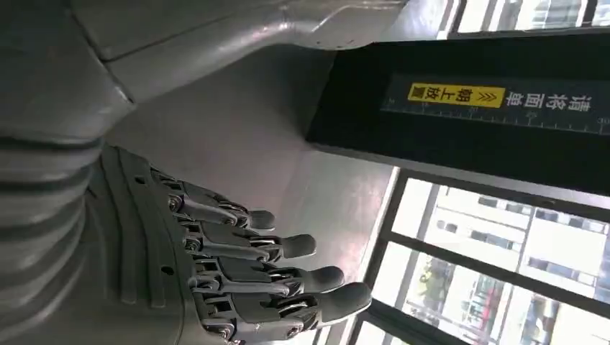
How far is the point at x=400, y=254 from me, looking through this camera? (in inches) 92.9in
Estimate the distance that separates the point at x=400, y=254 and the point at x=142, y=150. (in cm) 236.5cm
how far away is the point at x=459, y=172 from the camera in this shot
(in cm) 30.7cm
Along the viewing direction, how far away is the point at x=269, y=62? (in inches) 13.0in
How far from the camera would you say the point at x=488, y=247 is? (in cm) 217.2cm
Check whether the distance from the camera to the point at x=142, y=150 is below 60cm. yes
